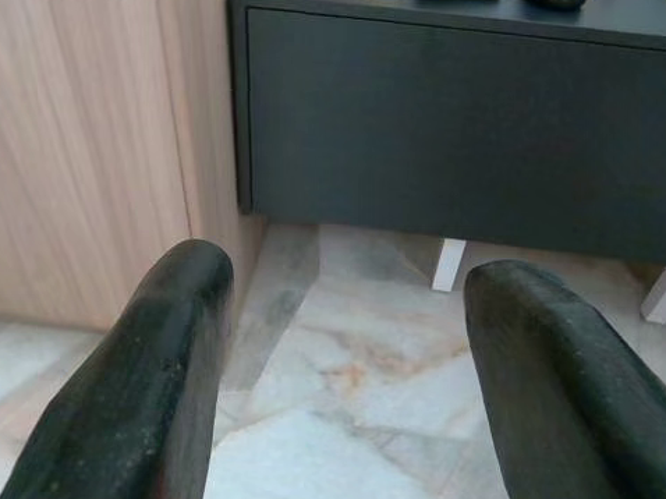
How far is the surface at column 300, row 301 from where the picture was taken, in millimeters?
1018 millimeters

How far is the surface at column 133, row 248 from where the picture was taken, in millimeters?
716 millimeters

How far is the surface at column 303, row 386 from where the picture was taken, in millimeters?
896 millimeters

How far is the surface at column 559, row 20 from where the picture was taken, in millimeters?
649 millimeters

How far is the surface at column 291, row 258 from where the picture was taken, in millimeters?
1096 millimeters

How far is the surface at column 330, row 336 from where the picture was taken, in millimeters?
969 millimeters

